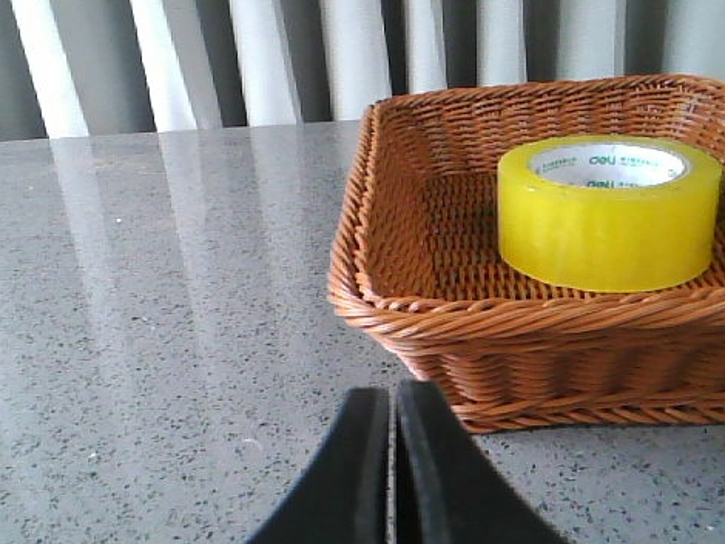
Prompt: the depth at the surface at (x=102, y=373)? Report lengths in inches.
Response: 14.4 inches

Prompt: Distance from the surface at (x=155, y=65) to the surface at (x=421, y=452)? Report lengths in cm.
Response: 72.7 centimetres

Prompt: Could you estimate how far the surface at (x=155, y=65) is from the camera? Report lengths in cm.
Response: 74.9 centimetres

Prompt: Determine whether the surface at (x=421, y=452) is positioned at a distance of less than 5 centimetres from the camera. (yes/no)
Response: no

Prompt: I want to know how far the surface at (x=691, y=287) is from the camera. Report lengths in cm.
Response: 36.8 centimetres

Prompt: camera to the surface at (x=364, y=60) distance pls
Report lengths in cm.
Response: 74.1 centimetres

